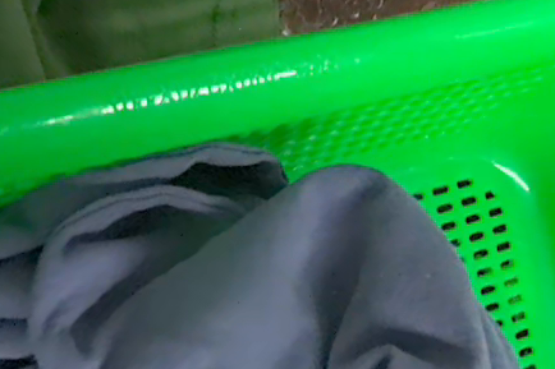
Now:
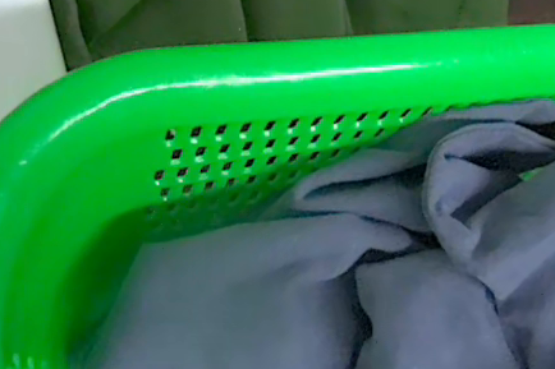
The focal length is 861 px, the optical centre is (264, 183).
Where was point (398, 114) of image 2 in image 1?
[14, 182]
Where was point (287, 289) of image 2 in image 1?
out of view
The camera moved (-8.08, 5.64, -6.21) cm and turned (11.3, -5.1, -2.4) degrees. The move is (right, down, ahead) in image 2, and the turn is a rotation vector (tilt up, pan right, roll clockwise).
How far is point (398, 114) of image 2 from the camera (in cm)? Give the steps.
Same point in image 1: (14, 182)
Lens distortion: small
Corrected for the turn = (14, 182) rotated by (-11.3, 5.1, 2.4) degrees = (88, 343)
Shift in x = 88 - 398 = -310 px
Pixels from centre = 88 - 264 = -176 px
Depth = (focal length * move right - pixels from centre * move ahead) / shift = (861 * (-8.08) - (-176) * (-6.21)) / (-310) = (-6956.88 - 1092.96) / (-310) = -8049.84 / (-310) = 26.0 cm
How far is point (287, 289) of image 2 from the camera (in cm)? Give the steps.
Same point in image 1: out of view, so can't triangulate
Depth by eye ~ 24.9 cm
